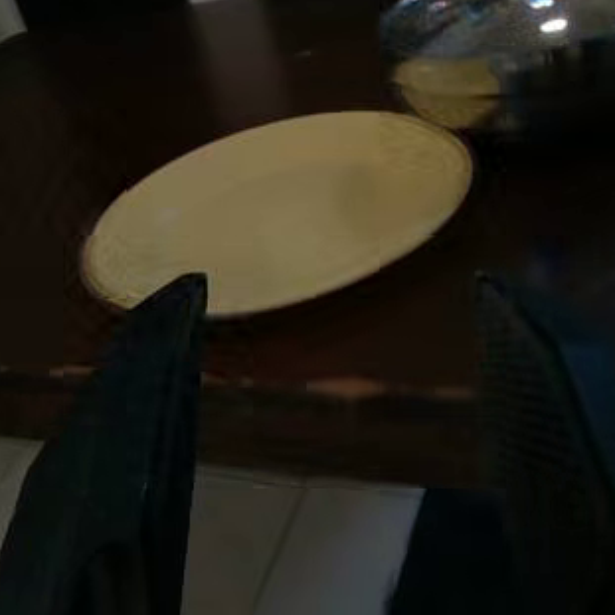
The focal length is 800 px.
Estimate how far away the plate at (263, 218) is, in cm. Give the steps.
Actual span: about 20.1 cm
Edge pixels: (81, 271), (471, 159)
Span in the image = sqrt((471 - 81)^2 + (271 - 159)^2) = 406 px
Depth = focal length * actual span / span in the image = 800 * 20.1 / 406 = 39.6 cm
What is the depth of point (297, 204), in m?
0.417
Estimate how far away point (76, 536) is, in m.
0.064
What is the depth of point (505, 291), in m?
0.097
